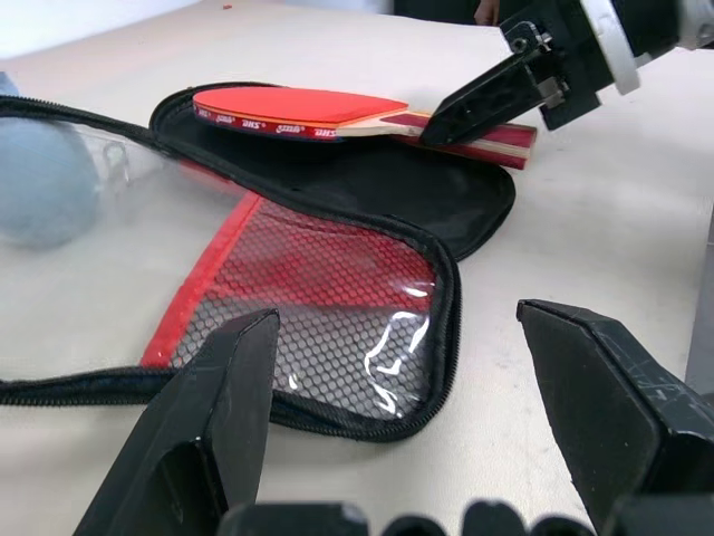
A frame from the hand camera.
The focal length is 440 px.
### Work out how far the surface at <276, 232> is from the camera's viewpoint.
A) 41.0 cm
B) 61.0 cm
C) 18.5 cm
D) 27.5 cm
C

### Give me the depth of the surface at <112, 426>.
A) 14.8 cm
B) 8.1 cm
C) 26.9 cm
A

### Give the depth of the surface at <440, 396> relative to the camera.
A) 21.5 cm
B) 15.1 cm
B

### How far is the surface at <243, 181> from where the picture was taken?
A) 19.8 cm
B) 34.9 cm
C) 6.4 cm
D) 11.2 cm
A

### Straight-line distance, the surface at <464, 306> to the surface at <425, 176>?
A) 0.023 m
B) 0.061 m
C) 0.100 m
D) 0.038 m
C

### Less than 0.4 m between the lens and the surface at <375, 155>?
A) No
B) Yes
B

